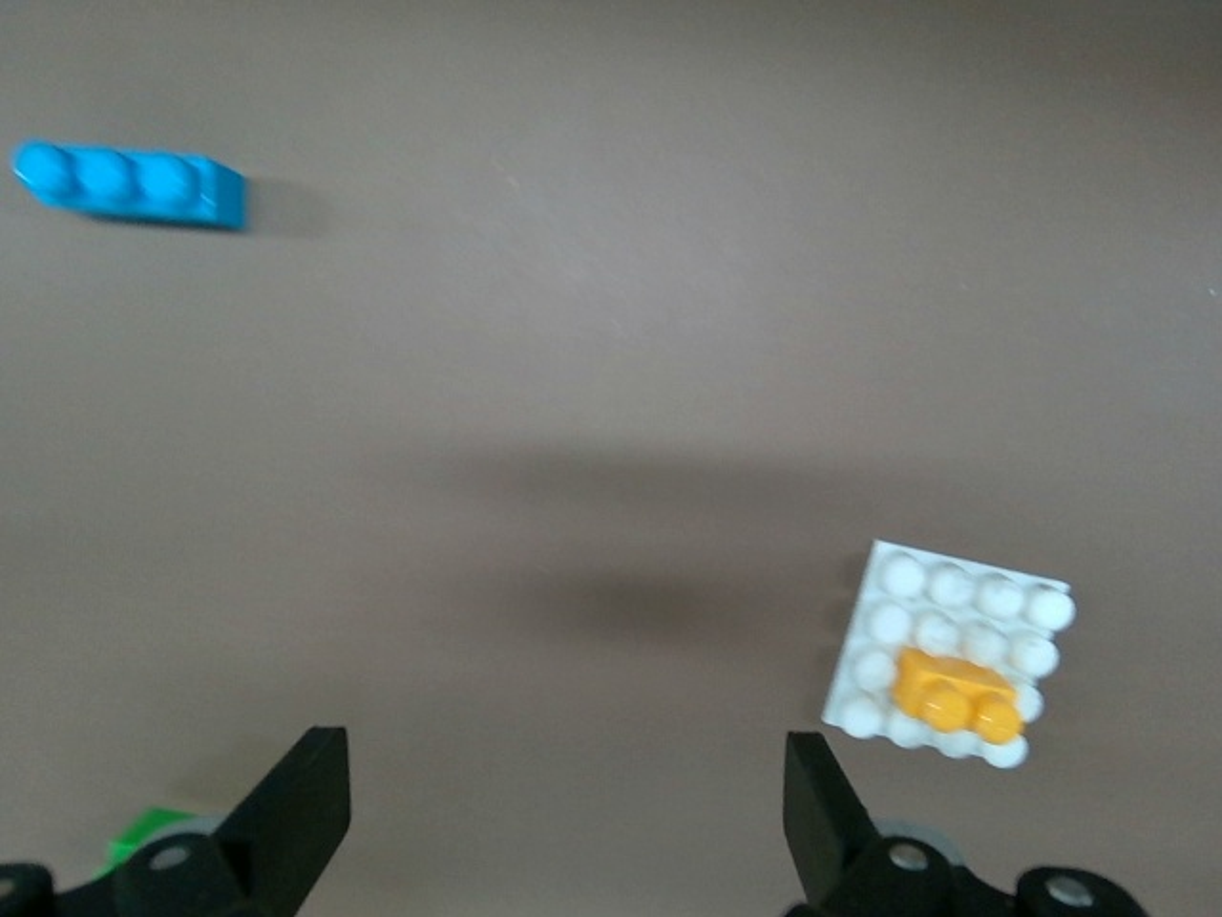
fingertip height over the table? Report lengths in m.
About 0.302 m
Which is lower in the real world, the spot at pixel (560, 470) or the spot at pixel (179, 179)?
The spot at pixel (560, 470)
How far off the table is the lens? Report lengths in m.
About 0.454 m
